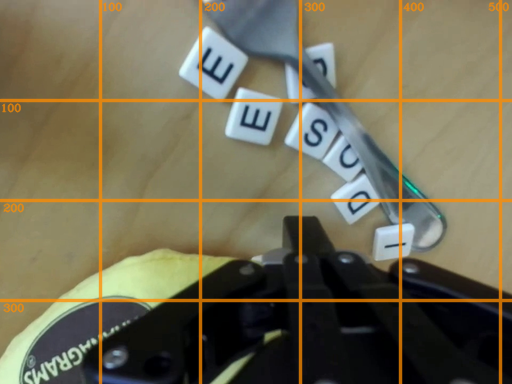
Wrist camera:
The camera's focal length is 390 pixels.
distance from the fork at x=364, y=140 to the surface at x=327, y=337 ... 99 millimeters
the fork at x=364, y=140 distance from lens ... 164 millimeters
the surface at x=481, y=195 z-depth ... 214 millimeters
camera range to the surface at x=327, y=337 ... 85 millimeters
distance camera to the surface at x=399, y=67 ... 165 millimeters
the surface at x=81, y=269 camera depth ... 154 millimeters
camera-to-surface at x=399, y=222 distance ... 198 millimeters
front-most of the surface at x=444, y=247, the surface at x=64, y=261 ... the surface at x=64, y=261
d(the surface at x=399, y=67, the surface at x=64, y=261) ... 157 millimeters
